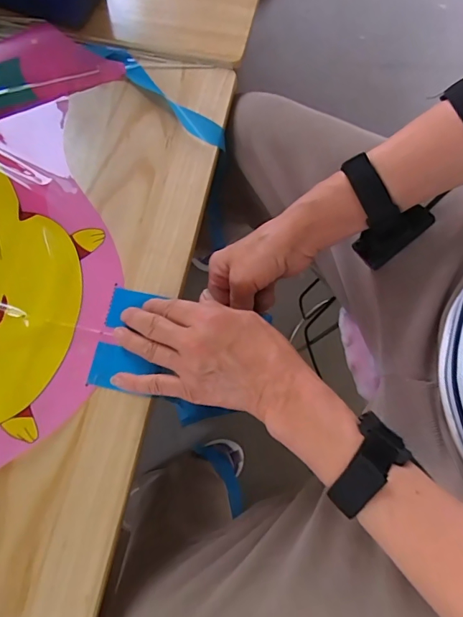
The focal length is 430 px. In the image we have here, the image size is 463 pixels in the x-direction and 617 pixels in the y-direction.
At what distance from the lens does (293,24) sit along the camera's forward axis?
44.08 inches

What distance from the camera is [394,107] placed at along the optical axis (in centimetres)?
116.3

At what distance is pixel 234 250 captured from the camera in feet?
1.28

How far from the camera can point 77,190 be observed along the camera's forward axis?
0.44 meters

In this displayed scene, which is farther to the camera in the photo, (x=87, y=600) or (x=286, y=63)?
(x=286, y=63)

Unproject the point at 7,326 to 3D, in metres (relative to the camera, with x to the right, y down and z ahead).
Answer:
(-0.215, 0.015, 0.402)

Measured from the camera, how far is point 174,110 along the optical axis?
454 mm

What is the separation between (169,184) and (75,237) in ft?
0.37

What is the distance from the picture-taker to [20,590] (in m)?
0.36

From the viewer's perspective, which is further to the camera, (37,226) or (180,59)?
(180,59)

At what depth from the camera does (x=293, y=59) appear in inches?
43.23

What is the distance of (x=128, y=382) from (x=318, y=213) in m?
0.21

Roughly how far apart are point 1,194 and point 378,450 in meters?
0.43

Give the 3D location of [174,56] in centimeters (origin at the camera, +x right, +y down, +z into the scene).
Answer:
(-6.8, -30.1, 48.2)

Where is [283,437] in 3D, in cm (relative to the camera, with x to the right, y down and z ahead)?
(3.7, 9.3, 32.0)

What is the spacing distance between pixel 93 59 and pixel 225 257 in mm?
294

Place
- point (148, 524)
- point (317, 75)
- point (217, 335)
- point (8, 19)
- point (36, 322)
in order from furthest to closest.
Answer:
point (317, 75)
point (148, 524)
point (8, 19)
point (36, 322)
point (217, 335)

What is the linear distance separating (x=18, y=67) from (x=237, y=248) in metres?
0.33

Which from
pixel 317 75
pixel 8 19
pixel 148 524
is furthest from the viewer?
pixel 317 75

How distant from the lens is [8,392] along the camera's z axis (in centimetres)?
39.1

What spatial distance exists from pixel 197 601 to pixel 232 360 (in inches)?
8.00

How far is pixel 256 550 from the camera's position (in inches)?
15.10
